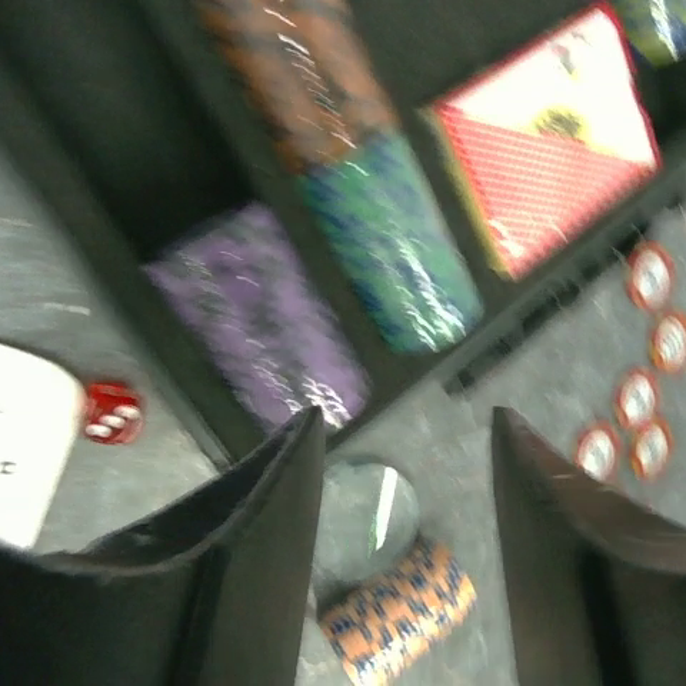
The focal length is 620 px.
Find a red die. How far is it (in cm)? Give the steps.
Pixel: (113, 400)
Opposite edges: (112, 382), (112, 443)
Apparent size = 443 - 382 = 61 px
Physical size ≈ 2.2 cm
Depth = focal length · physical size / apparent size = 620 · 2.2 / 61 = 22.4 cm
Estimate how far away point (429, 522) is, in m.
0.32
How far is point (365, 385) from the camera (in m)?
0.20
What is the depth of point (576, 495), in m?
0.09
